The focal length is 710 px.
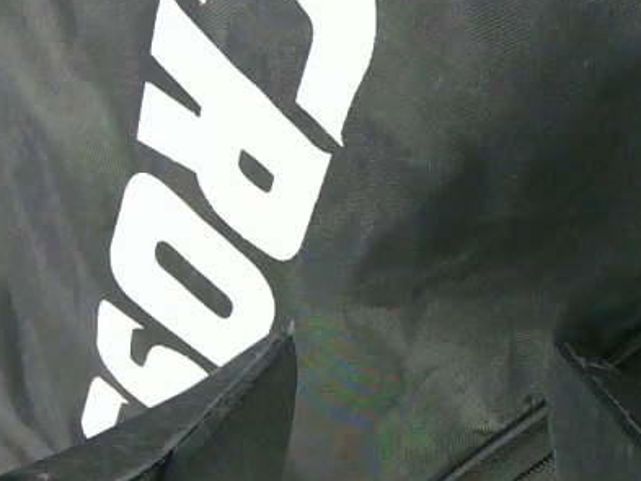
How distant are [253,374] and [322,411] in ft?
0.264

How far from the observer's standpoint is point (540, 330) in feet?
0.482

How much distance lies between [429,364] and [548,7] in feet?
0.282

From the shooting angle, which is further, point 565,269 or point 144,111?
point 144,111

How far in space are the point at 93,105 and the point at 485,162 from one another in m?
0.102

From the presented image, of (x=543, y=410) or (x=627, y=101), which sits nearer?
(x=627, y=101)

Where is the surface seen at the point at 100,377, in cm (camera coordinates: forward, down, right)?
(24.6, 4.5, -7.1)

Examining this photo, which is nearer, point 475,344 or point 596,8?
point 596,8

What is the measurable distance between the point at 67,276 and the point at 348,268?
10.2 centimetres

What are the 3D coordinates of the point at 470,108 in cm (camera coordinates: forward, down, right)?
(13.3, -2.5, 2.9)

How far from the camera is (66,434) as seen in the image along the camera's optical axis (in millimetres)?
273

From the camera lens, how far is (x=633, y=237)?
0.420 ft

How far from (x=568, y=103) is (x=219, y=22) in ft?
0.247

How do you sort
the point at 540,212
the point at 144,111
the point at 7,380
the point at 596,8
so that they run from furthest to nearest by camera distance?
the point at 7,380
the point at 144,111
the point at 540,212
the point at 596,8

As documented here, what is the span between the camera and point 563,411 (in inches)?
4.87

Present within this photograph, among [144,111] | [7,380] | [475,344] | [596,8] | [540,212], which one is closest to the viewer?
[596,8]

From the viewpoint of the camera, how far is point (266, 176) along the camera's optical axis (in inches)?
6.64

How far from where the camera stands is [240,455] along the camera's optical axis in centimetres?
10.7

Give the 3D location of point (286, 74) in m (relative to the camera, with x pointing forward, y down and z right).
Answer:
(0.152, -0.035, -0.007)

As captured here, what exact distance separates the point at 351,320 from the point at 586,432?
7.6 cm

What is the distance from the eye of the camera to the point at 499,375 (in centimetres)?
15.7

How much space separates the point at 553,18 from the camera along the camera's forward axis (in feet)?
0.384

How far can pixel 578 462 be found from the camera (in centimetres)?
11.1
